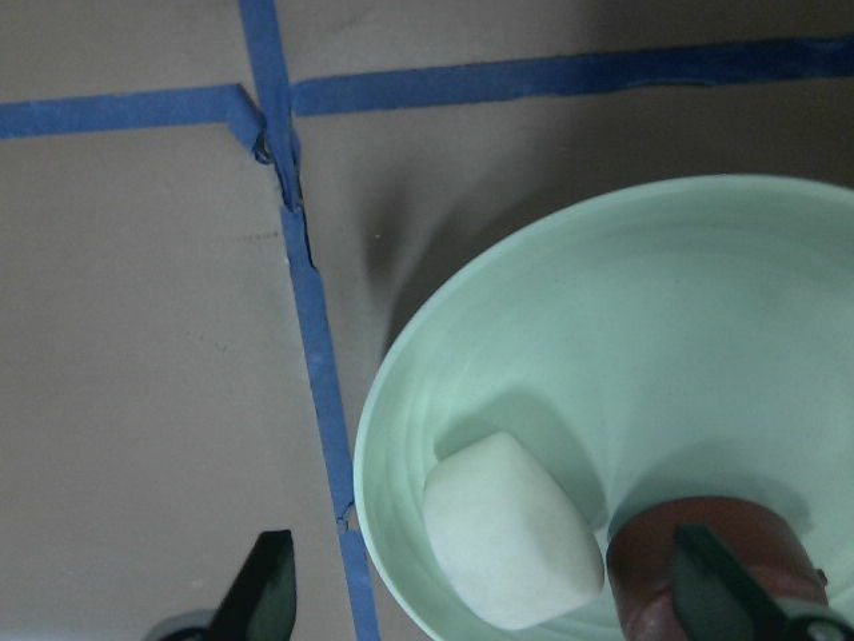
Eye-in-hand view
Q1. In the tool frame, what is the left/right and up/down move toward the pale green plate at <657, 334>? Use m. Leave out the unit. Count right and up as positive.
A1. (0.055, 0.051)

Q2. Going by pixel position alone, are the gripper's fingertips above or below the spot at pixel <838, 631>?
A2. above

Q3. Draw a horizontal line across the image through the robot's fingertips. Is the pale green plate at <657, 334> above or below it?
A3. above

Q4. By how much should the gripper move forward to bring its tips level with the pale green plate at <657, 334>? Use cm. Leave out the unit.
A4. 3.1

